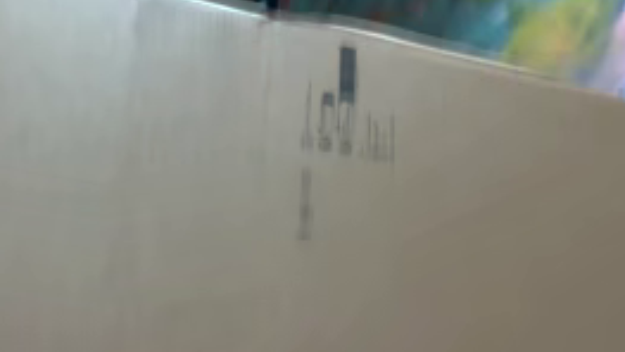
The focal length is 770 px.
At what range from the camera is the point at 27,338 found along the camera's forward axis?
64.9cm

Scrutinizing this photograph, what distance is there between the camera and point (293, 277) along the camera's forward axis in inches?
30.59

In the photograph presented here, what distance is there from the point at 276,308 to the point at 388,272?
0.134m

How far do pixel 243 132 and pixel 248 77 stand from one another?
0.195ft

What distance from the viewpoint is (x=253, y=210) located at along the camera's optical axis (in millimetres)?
771

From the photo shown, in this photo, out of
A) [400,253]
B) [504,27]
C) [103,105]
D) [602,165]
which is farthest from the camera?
[504,27]

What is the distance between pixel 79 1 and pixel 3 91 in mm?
119

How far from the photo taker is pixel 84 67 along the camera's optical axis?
0.719 meters

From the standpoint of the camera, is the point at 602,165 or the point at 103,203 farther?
the point at 602,165

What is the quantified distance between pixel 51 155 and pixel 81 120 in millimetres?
45

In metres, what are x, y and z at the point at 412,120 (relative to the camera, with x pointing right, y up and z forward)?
(0.110, 0.064, 0.879)

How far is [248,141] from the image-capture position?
783 millimetres

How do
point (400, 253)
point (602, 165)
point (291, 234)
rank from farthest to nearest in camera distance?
1. point (602, 165)
2. point (400, 253)
3. point (291, 234)

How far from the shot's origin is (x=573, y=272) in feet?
3.076

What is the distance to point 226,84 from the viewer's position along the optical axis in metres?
0.786

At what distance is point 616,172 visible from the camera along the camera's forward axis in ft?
3.284

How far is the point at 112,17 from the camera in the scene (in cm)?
74.2

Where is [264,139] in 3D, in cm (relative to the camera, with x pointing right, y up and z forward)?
(-5.1, 3.8, 79.3)

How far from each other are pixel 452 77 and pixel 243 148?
0.929ft

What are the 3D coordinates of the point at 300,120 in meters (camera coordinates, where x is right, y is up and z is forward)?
(-0.015, 0.060, 0.816)

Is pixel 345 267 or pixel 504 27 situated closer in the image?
pixel 345 267

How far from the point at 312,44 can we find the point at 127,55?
0.685ft
